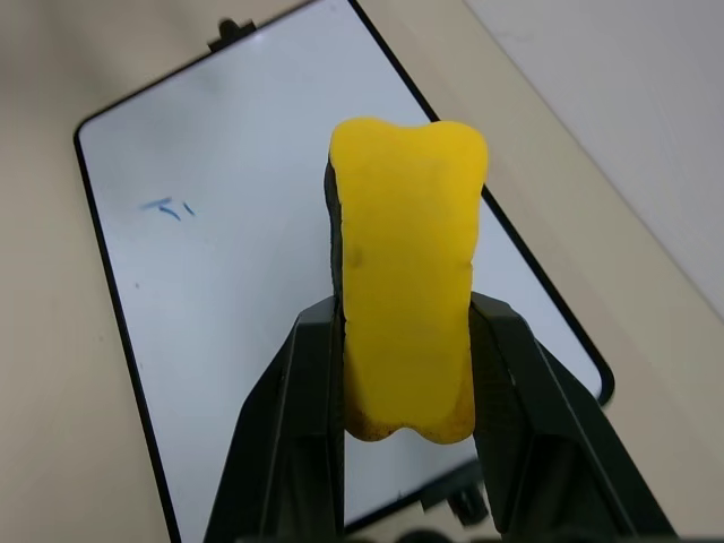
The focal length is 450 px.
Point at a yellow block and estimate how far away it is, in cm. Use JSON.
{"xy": [408, 181], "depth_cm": 9.1}
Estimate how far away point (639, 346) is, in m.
0.207
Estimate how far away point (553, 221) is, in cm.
23.0
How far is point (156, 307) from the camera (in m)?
0.230
